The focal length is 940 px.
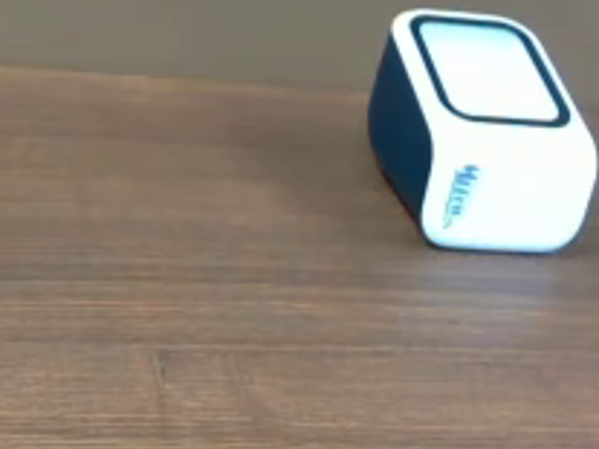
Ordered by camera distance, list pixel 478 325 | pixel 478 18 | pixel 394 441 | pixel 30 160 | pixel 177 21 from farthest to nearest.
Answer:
pixel 177 21
pixel 478 18
pixel 30 160
pixel 478 325
pixel 394 441

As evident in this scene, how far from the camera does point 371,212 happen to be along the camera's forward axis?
0.526 m

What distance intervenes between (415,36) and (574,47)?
0.660 ft

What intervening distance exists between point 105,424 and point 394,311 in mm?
160

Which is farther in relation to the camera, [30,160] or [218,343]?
[30,160]

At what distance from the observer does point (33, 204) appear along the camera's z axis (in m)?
0.457

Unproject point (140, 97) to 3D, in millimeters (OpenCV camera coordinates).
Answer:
(-101, -81, 589)

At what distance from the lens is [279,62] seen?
639mm

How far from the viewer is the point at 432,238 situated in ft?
1.654

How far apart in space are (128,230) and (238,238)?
0.055 m

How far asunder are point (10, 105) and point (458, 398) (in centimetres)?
30.1

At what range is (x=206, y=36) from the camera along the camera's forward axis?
61.4 centimetres

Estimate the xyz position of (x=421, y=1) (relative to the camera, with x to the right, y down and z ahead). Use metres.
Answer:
(0.076, -0.146, 0.642)

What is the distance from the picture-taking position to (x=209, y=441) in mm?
351

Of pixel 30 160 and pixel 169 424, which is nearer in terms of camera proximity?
pixel 169 424

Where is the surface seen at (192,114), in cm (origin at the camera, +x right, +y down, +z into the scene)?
(-6.7, -6.8, 58.4)

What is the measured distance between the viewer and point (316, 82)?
655 millimetres

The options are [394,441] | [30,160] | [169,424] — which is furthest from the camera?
[30,160]

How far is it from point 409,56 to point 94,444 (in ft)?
0.927

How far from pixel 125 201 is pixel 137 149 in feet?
0.188

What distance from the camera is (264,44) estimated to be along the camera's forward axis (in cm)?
62.9

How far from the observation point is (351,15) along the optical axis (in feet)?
2.079

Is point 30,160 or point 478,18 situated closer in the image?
point 30,160
